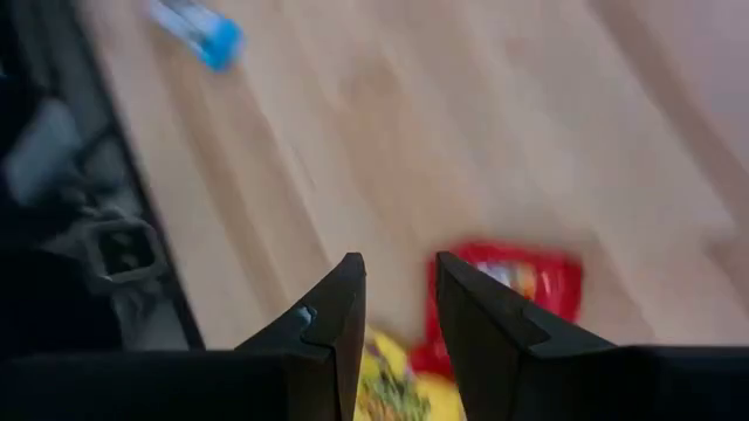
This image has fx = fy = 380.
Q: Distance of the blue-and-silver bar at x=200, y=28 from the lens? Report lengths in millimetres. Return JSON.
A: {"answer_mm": 262}
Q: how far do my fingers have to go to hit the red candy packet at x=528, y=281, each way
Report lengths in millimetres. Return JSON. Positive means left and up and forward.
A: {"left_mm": -60, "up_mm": -35, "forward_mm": 53}
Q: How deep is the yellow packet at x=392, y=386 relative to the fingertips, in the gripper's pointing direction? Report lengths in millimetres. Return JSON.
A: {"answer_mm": 59}
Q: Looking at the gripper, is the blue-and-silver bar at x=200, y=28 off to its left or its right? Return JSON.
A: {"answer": "left"}
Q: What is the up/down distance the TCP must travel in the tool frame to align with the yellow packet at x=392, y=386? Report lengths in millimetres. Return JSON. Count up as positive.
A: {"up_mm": -103}
